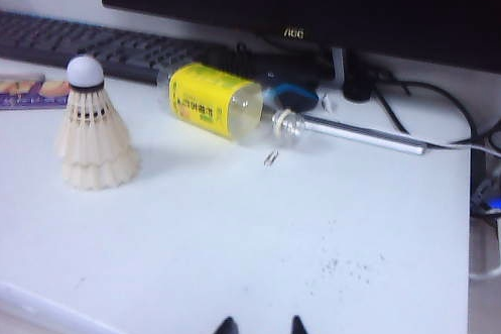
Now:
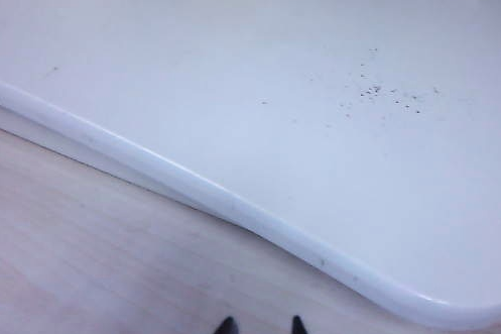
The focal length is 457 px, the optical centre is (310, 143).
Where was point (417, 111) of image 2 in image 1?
[367, 281]
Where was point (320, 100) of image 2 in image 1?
[289, 280]
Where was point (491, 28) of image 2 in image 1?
[428, 186]
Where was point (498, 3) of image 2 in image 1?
[434, 158]
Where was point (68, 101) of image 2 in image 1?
[93, 309]
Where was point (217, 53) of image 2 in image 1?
[206, 245]
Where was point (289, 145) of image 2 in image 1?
[265, 329]
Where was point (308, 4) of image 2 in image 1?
[279, 182]
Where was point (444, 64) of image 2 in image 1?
[389, 229]
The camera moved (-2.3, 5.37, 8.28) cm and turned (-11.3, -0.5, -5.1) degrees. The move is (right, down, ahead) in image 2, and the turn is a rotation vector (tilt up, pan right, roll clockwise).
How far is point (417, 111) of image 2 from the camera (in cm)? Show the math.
Match in image 1: (367, 281)
Lens distortion: small
With the camera's turn undone = (367, 281) rotated by (11.3, 0.5, 5.1) degrees = (361, 192)
Shift in y = 192 - 111 = 81 px
Pixels from centre = 192 - 143 = 49 px
Depth = (focal length * move down - pixels from centre * move ahead) / shift = (457 * 5.37 - 49 * 8.28) / 81 = (2454.09 - 405.72) / 81 = 2048.37 / 81 = 25.3 cm
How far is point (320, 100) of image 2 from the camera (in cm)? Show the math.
Match in image 1: (289, 280)
Lens distortion: small
With the camera's turn undone = (289, 280) rotated by (11.3, 0.5, 5.1) degrees = (286, 184)
Shift in y = 184 - 100 = 84 px
Pixels from centre = 184 - 143 = 41 px
Depth = (focal length * move down - pixels from centre * move ahead) / shift = (457 * 5.37 - 41 * 8.28) / 84 = (2454.09 - 339.48) / 84 = 2114.61 / 84 = 25.2 cm
